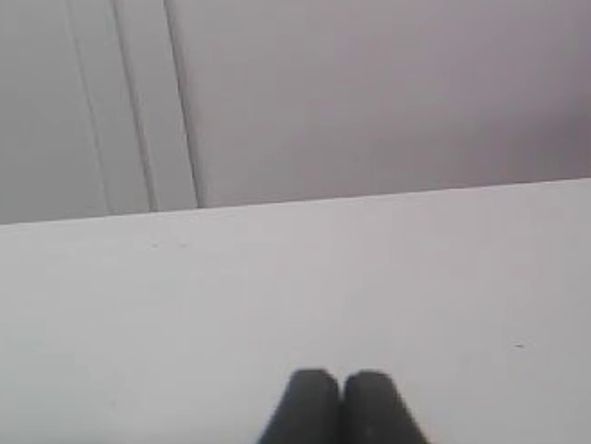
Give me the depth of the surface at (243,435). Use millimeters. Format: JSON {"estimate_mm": 472}
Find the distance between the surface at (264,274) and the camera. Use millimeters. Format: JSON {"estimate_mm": 644}
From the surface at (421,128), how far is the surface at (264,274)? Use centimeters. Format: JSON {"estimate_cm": 36.7}
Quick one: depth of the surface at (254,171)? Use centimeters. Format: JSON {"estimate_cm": 98.4}
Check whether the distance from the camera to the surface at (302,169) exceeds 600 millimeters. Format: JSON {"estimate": true}
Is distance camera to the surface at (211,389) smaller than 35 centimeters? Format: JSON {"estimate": false}
